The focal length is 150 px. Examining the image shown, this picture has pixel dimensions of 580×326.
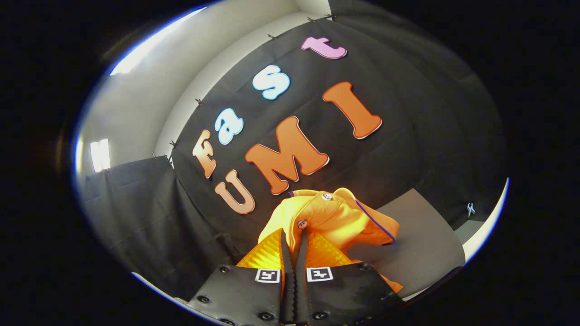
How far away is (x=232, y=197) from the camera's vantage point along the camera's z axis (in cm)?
89.1

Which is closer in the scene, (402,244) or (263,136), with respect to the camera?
(402,244)

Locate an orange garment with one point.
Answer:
(337, 217)

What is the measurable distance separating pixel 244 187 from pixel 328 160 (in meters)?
0.530

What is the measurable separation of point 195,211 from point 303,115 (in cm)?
120.5

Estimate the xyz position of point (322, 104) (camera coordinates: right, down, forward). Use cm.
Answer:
(13.6, -33.1, 63.1)

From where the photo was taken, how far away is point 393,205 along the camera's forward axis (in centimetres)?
58.8

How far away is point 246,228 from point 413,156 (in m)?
1.159

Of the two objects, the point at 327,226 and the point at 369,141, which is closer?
the point at 327,226

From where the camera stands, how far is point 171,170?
3.427 feet

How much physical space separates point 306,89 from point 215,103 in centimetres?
64.3

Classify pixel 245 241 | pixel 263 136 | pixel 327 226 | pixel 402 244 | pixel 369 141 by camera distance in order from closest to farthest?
1. pixel 327 226
2. pixel 402 244
3. pixel 369 141
4. pixel 263 136
5. pixel 245 241

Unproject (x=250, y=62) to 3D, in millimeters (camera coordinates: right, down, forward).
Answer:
(-290, -787, 697)

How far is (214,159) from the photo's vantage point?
88.4 cm

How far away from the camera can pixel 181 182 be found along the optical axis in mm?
1028

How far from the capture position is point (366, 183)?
0.644 meters

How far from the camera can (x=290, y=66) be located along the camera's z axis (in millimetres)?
633

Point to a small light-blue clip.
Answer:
(471, 208)

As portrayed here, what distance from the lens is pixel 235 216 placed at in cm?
91.5

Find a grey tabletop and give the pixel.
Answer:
(421,244)
